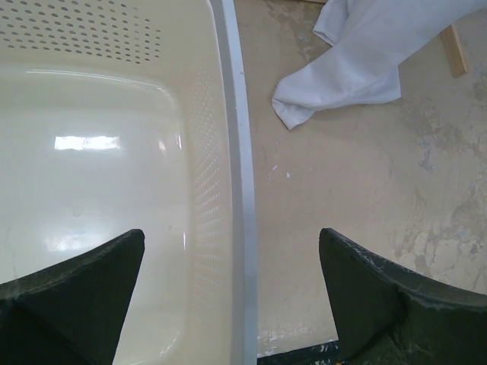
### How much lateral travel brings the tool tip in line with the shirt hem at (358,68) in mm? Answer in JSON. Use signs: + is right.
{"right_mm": 148}

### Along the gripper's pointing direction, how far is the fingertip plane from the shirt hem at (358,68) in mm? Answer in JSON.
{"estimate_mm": 270}

